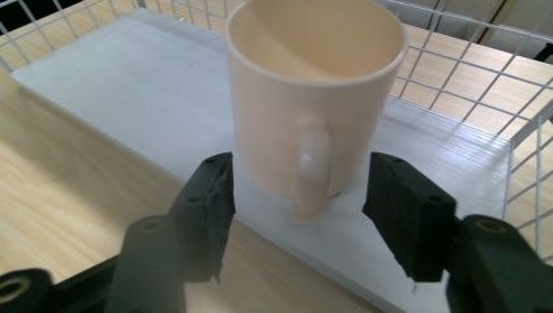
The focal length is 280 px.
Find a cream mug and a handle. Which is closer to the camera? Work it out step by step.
Cream mug: pixel (317, 50), depth ≈ 17.0 cm
Handle: pixel (316, 142), depth ≈ 10.9 cm
Depths: 10.9 < 17.0
Closer to the camera: handle
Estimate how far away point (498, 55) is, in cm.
30.9
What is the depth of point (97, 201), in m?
0.191
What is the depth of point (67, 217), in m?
0.184
